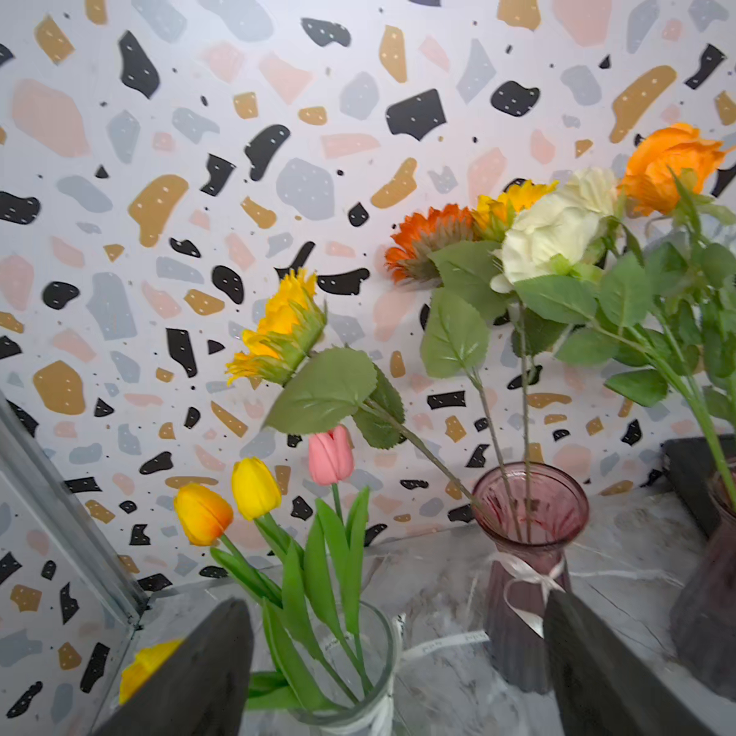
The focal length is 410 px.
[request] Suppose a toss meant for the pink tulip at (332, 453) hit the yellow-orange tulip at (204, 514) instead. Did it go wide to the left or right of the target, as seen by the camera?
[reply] left
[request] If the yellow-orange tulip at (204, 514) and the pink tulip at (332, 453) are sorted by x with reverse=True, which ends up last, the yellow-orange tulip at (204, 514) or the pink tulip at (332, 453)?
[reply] the yellow-orange tulip
